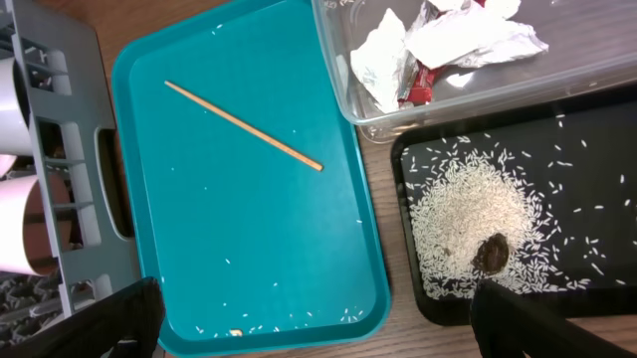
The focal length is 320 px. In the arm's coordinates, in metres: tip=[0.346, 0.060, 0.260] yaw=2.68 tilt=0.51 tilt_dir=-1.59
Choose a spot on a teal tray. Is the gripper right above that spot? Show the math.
Teal tray: pixel (249, 248)
Where the gripper would land: (372, 216)
Error right in the image ≈ -0.148 m
Error up in the image ≈ -0.042 m
Image right, in the arm's axes = (cos(yaw), sin(yaw)) = (cos(2.68), sin(2.68)) = (-0.895, 0.445)
Image up, in the arm's axes = (-sin(yaw), cos(yaw)) = (-0.445, -0.895)
Move = error right · image right + error up · image up = -0.148 · (-0.895, 0.445) + (-0.042) · (-0.445, -0.895) = (0.151, -0.028) m
New position = tip + move = (0.346, 0.060) + (0.151, -0.028) = (0.497, 0.032) m
Length of the move = √(0.151² + (-0.028)²) = 0.154 m
Lined up (within 0.02 m)? 0.154 ≥ 0.02, so no
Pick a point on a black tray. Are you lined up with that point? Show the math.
Black tray: pixel (597, 179)
Where the gripper would land: (372, 216)
Error right in the image ≈ 0.208 m
Error up in the image ≈ 0.040 m
Image right, in the arm's axes = (cos(yaw), sin(yaw)) = (cos(2.68), sin(2.68)) = (-0.895, 0.445)
Image up, in the arm's axes = (-sin(yaw), cos(yaw)) = (-0.445, -0.895)
Move = error right · image right + error up · image up = 0.208 · (-0.895, 0.445) + 0.040 · (-0.445, -0.895) = (-0.204, 0.057) m
New position = tip + move = (0.346, 0.060) + (-0.204, 0.057) = (0.142, 0.117) m
Length of the move = √((-0.204)² + 0.057²) = 0.212 m
Lined up (within 0.02 m)? 0.212 ≥ 0.02, so no
